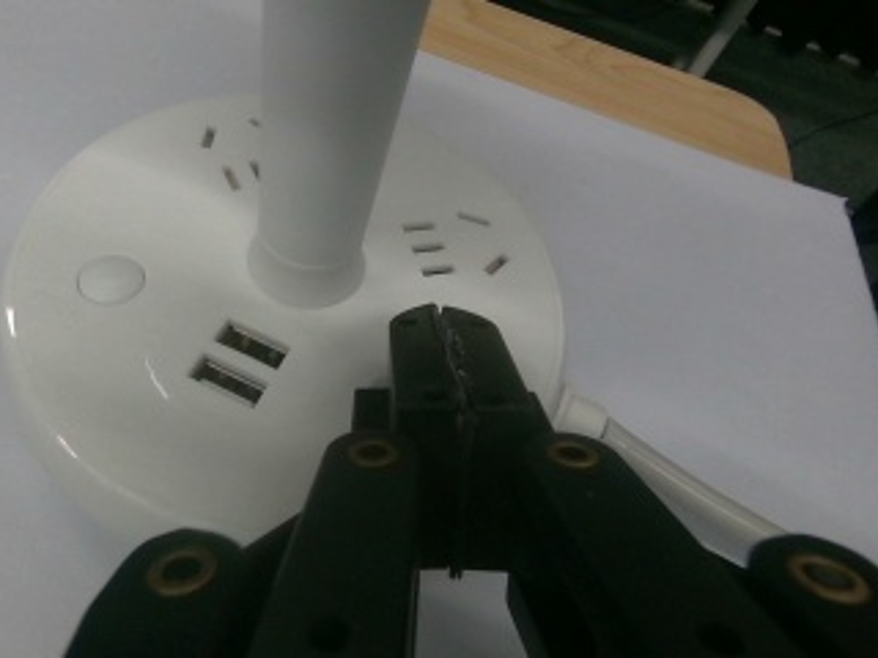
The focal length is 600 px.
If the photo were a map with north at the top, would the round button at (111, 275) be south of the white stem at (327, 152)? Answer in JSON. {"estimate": "yes"}
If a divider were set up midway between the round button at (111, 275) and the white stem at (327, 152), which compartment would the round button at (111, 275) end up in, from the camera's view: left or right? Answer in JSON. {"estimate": "left"}
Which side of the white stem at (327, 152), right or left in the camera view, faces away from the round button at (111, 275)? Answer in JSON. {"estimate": "right"}
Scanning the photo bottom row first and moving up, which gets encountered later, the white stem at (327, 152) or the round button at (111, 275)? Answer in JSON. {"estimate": "the white stem"}
